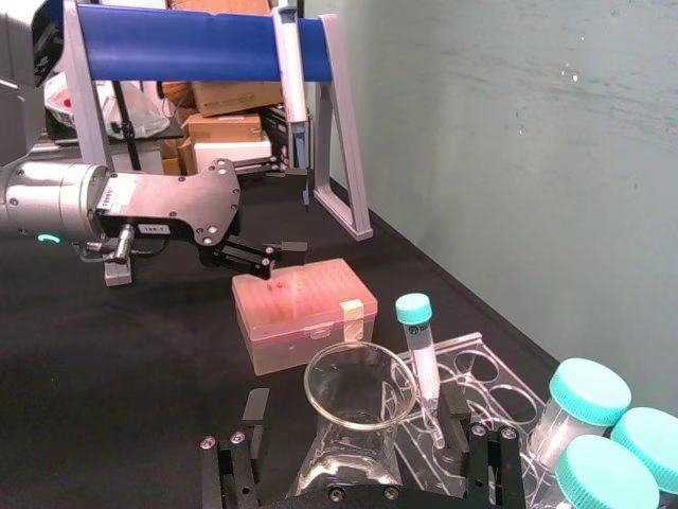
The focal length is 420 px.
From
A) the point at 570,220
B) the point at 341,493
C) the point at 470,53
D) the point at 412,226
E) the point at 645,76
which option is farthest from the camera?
the point at 412,226

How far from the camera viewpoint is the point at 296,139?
0.484 m

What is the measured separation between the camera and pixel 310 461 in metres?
0.196

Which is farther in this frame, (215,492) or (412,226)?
(412,226)

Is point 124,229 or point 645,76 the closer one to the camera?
point 124,229

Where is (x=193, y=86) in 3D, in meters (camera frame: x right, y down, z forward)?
(-0.604, -0.711, 1.740)

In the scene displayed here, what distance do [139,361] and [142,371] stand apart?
0.044 feet

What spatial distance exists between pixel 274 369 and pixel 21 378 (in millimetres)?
210

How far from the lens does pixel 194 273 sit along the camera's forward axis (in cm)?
48.7

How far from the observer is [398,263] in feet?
1.755

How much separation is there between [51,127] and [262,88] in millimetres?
859

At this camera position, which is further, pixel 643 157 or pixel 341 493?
pixel 643 157

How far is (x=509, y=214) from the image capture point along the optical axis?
883 millimetres

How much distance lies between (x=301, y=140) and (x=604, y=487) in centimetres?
41.8

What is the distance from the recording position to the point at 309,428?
1.043 ft

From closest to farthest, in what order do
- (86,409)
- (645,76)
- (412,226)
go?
(86,409)
(645,76)
(412,226)

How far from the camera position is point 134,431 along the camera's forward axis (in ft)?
1.008

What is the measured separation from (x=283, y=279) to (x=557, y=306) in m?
0.650

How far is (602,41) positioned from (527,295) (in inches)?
18.92

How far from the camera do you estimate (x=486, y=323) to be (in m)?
0.440

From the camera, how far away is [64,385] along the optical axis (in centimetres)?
34.0

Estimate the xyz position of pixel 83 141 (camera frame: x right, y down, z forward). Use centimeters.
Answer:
(-25.3, -11.4, 41.1)

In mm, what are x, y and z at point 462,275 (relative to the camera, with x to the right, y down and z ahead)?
(319, 49, 1063)
